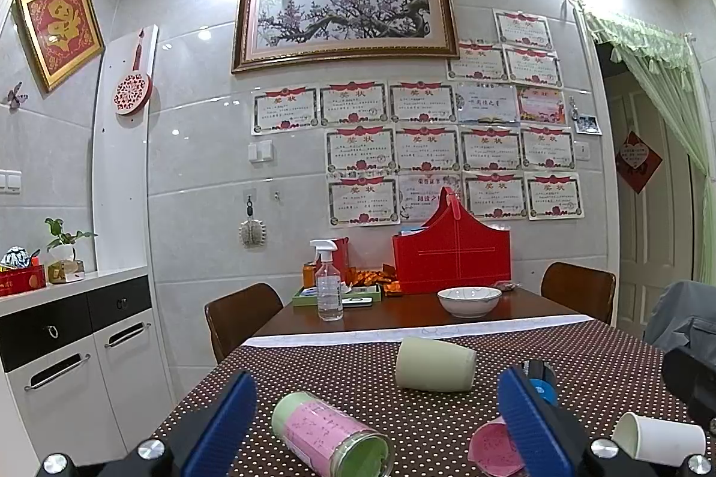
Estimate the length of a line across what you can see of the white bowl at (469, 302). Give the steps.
Real size ~ 14.9 cm
Edges: (440, 303), (497, 303)
Size in pixels = 497 - 440 = 57 px
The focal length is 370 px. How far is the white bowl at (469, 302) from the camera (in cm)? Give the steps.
Depth = focal length * real size / size in pixels = 370 * 14.9 / 57 = 96.7 cm
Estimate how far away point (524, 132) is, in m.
1.422
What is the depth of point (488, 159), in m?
1.436
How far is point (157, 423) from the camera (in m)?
1.341
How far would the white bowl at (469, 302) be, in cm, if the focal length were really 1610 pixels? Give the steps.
Depth = focal length * real size / size in pixels = 1610 * 14.9 / 57 = 420.9 cm
